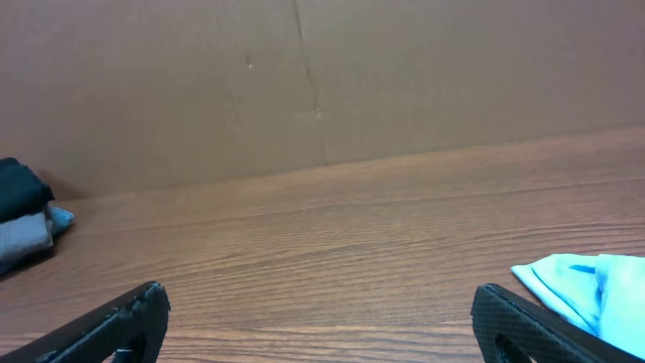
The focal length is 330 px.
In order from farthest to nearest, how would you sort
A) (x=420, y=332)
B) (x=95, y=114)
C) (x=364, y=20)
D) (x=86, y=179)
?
(x=86, y=179) > (x=95, y=114) > (x=364, y=20) > (x=420, y=332)

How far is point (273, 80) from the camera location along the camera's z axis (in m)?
0.582

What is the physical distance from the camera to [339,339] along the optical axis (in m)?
0.292

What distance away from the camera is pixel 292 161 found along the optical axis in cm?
65.2

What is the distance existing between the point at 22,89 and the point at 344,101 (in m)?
0.638

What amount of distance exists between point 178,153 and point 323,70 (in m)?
0.343

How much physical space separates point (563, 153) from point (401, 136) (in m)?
0.251

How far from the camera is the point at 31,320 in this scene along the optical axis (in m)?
0.406

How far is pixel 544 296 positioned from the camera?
0.274 m

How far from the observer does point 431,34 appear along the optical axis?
520mm

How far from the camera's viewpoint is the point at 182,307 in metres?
0.370

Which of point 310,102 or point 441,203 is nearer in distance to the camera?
point 441,203

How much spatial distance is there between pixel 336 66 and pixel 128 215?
0.482m

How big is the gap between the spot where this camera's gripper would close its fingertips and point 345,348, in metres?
0.220

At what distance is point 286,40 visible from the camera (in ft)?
1.800

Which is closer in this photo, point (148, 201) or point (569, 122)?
point (569, 122)

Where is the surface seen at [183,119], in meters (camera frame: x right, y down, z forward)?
(-0.265, -0.118, 0.636)

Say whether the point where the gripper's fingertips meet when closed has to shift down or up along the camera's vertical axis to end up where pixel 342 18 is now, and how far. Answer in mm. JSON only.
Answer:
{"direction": "up", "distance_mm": 294}

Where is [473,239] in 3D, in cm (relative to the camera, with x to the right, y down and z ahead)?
(17.5, 6.8, 37.1)

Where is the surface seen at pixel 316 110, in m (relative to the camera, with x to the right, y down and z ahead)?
(-0.005, -0.127, 0.599)

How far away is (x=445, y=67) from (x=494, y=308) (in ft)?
1.744

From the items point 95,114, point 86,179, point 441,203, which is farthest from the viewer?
point 86,179

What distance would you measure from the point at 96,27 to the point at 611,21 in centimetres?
83.5

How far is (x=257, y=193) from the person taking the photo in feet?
1.963

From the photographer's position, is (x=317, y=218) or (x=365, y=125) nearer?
(x=317, y=218)

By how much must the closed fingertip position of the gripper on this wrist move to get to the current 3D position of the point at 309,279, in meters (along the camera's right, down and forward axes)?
(-0.011, 0.077, 0.273)

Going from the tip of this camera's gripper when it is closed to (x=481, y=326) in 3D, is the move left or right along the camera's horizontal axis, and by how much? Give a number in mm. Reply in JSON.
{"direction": "right", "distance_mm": 45}
